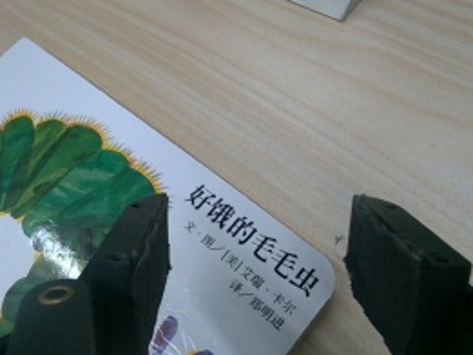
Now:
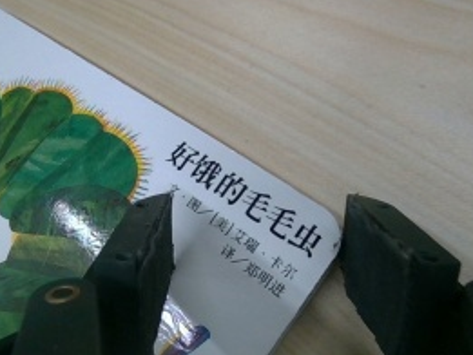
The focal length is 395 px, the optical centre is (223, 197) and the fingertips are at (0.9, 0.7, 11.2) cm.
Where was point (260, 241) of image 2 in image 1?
[264, 279]
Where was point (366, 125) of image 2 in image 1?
[384, 175]
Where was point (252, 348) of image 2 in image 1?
out of view
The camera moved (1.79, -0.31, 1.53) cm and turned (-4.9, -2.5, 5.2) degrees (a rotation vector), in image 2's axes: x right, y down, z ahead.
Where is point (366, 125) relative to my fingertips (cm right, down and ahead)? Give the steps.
Match in image 1: (384, 175)
Lens distortion: small
Corrected for the turn = (384, 175) rotated by (4.9, 2.5, -5.2) degrees = (402, 124)
Parallax in x = 402 - 366 = 36 px
Pixels from centre = 402 - 223 = 179 px
Depth = (focal length * move right - pixels from centre * move ahead) / parallax = (395 * 1.79 - 179 * 1.53) / 36 = (707.05 - 273.87) / 36 = 433.18 / 36 = 12.0 cm
Right of the camera = (x - centre x) * depth / focal length = (366 - 223) * 12.0 / 395 = 4.3 cm
Down from the camera = (y - centre y) * depth / focal length = (125 - 197) * 12.0 / 395 = -2.2 cm
Offset = (right, down, depth) - fingertips = (4.3, -2.2, 12.0) - (0.9, 0.7, 11.2) = (3.4, -2.9, 0.8) cm
Between the fingers? no
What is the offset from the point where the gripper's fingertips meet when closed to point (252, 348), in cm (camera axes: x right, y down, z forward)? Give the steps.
Match in image 1: out of view, so can't triangulate
Depth: about 10.8 cm
Right of the camera = (x - centre x) * depth / focal length = (252 - 223) * 10.8 / 395 = 0.8 cm
Down from the camera = (y - centre y) * depth / focal length = (348 - 197) * 10.8 / 395 = 4.1 cm
Offset = (right, down, depth) - fingertips = (0.8, 4.1, 10.8) - (0.9, 0.7, 11.2) = (-0.1, 3.4, -0.4) cm
Between the fingers? no
